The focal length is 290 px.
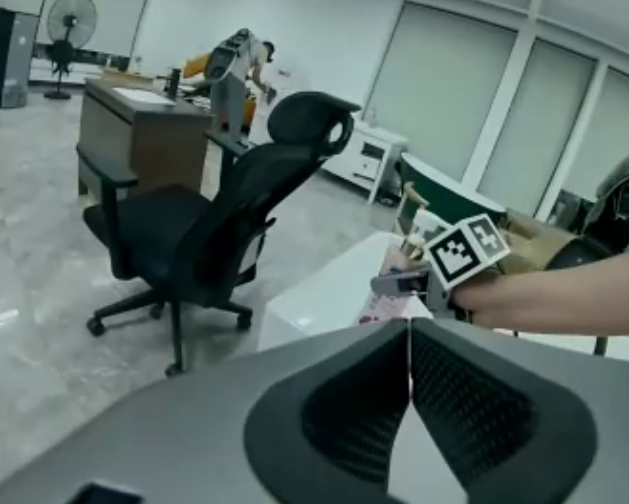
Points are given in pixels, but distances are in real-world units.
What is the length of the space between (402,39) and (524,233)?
2.721 metres

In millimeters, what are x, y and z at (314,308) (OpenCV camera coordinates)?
(-2, 140, 747)

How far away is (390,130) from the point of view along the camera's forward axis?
3.259 metres

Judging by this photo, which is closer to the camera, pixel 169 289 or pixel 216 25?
pixel 169 289

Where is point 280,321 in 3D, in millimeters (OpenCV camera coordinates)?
(-82, 163, 710)

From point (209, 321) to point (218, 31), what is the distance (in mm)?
4960

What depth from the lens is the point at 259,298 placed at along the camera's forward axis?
153.3 cm

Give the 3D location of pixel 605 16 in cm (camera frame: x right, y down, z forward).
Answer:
(265.7, -220.4, 120.6)

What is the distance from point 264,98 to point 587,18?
4.042 metres

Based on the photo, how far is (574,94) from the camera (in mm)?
1927

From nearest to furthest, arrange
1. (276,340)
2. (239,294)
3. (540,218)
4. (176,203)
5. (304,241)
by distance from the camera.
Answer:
(276,340), (176,203), (239,294), (304,241), (540,218)

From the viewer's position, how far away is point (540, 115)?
2.233 metres

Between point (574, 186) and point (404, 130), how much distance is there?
85.04 inches

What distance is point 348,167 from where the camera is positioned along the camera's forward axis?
3.117m

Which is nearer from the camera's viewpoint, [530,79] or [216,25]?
[530,79]

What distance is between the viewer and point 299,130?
67.6 cm

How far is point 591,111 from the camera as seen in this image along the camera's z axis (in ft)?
6.047

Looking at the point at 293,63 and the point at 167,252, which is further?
the point at 293,63

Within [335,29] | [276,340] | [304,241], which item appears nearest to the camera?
[276,340]

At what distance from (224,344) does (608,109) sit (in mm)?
3901

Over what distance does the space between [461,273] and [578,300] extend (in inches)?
5.41

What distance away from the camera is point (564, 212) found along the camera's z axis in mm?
2397

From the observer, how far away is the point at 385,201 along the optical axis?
3.203 meters
